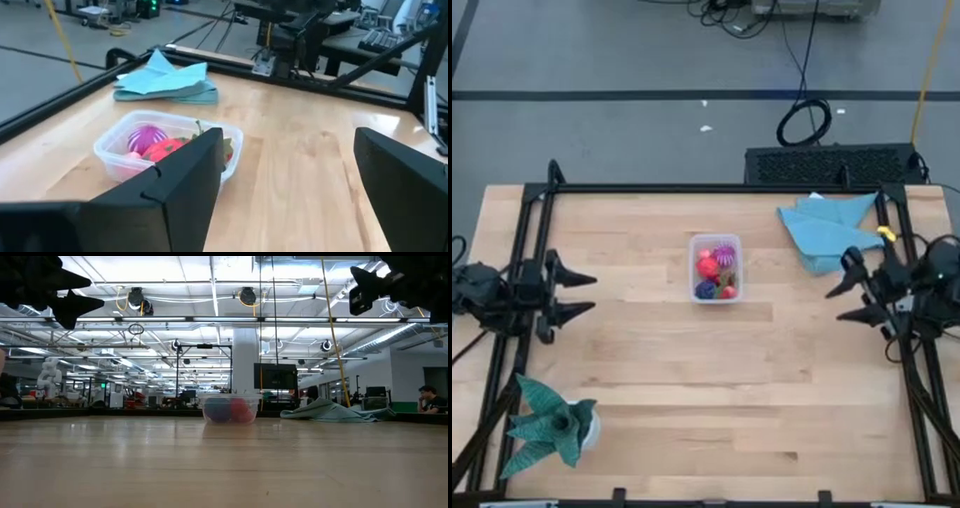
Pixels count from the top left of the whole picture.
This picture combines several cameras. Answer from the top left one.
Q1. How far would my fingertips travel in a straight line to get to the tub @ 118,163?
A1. ~30 cm.

